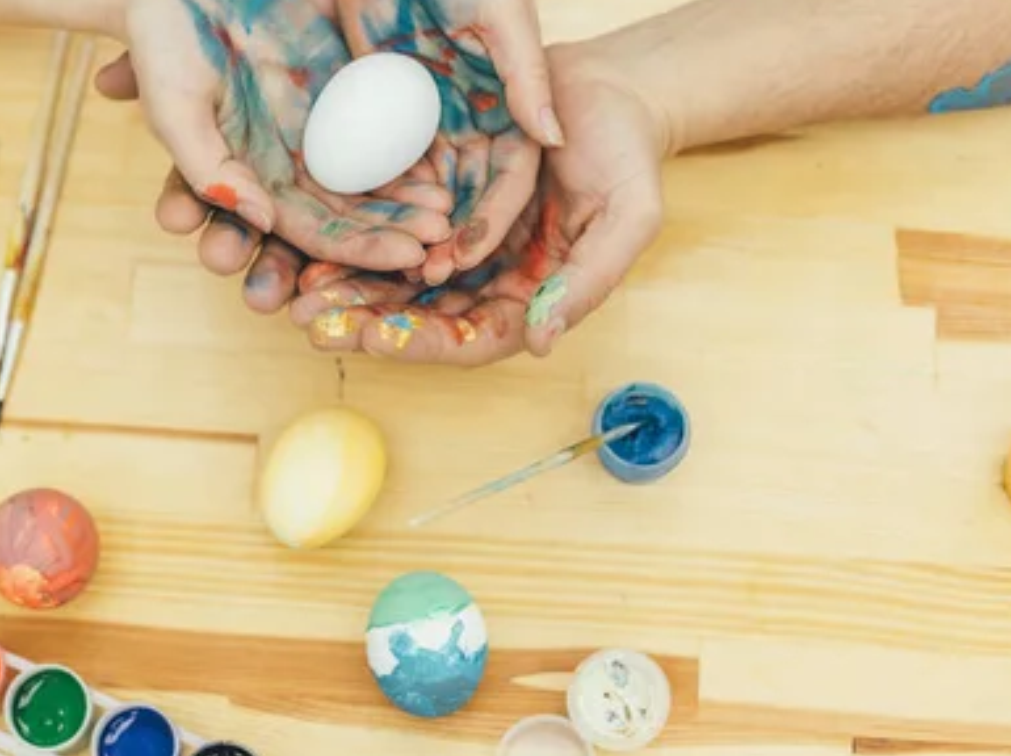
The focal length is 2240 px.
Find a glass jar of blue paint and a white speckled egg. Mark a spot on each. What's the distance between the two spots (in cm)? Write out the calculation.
Glass jar of blue paint: at (649, 437), depth: about 82.1 cm
White speckled egg: at (371, 124), depth: about 78.7 cm
Offset across the image: about 15.2 cm
Depth offset = 82.1 - 78.7 = 3.4 cm
Total distance = sqrt(offset across the image^2 + depth offset^2) = sqrt(15.2^2 + 3.4^2) = 15.6 cm
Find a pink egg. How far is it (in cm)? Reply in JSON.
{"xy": [40, 549], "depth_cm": 80.0}
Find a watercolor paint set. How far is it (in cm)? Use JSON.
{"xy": [1, 710], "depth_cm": 81.4}
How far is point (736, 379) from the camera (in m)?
0.839
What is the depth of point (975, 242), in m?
0.850
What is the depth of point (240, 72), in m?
0.820
